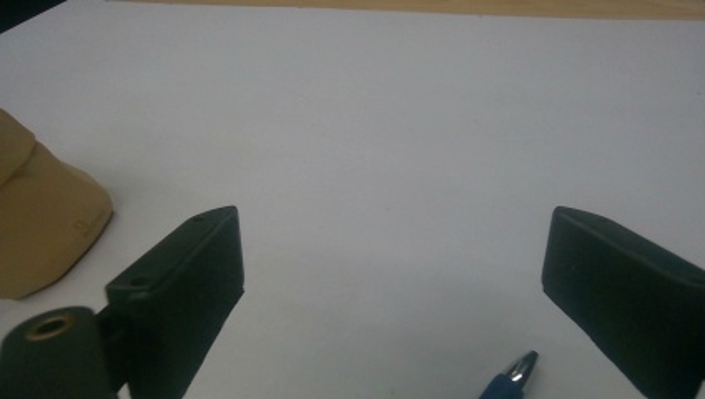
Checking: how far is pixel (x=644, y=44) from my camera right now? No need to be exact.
274 millimetres
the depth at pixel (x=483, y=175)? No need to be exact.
208 millimetres
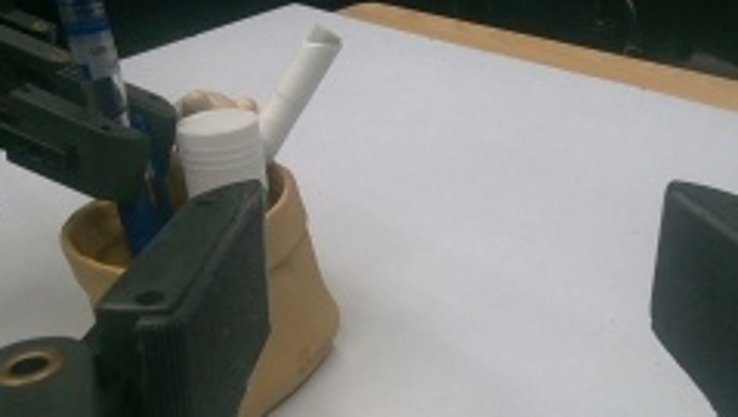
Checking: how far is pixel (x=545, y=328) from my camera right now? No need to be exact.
271 millimetres
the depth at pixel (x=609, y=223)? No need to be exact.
328 millimetres
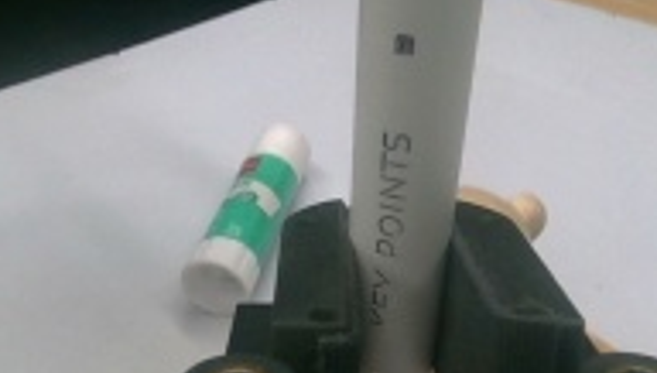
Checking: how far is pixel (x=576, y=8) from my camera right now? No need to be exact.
478 millimetres
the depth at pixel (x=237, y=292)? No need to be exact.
260 millimetres
